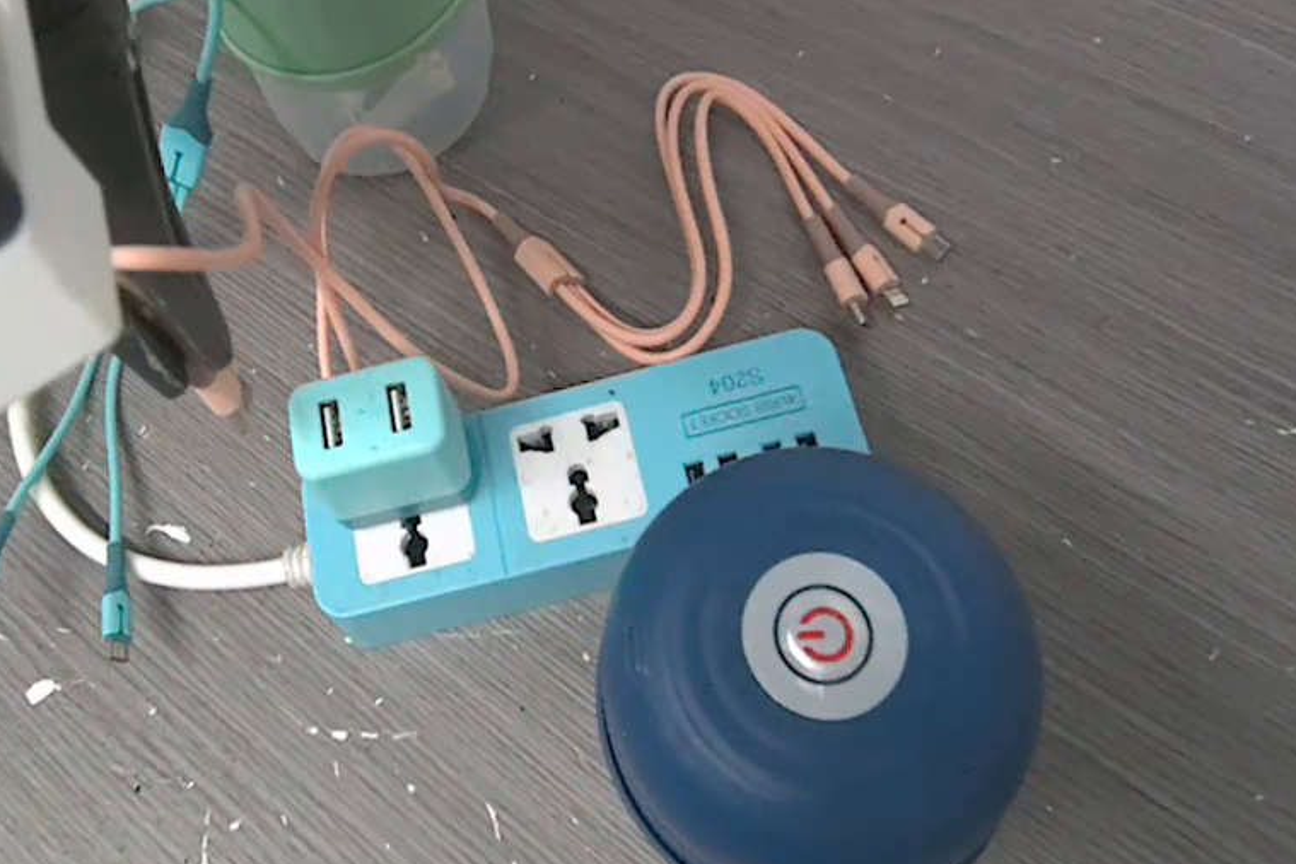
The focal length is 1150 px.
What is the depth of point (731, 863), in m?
0.21
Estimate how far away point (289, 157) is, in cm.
42.4
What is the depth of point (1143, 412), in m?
0.33
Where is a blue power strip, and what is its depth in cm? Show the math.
Position in the image: (591, 453)
Endpoints: (312, 561), (858, 419)
Apparent span = √((858 − 312)² + (561 − 419)²) = 564 px
Actual span ≈ 15.6 cm
Distance from the camera = focal length × actual span ÷ apparent span = 1150 × 15.6 ÷ 564 = 31.8 cm
